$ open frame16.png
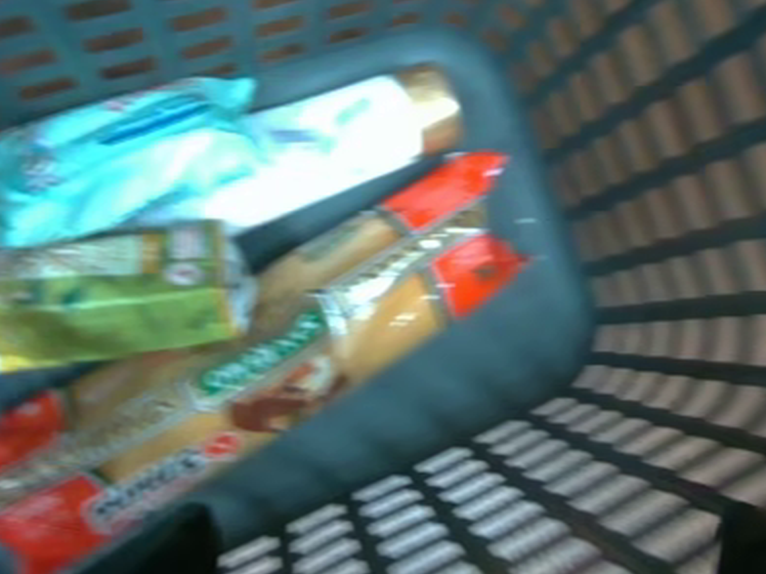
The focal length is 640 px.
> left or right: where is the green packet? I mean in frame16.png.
left
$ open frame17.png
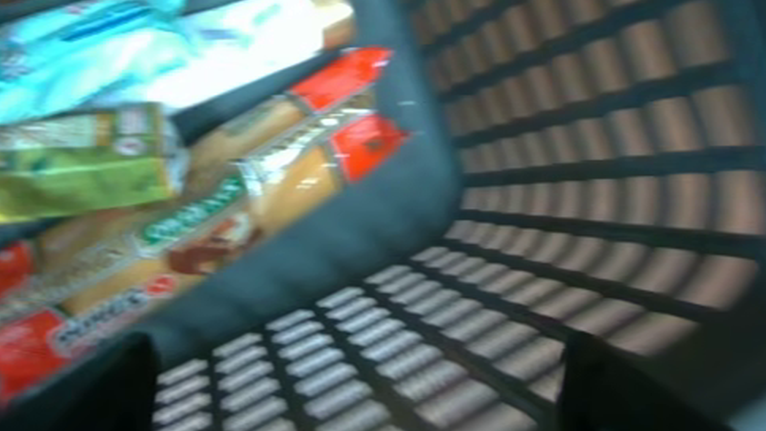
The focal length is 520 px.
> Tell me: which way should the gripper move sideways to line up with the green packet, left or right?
left
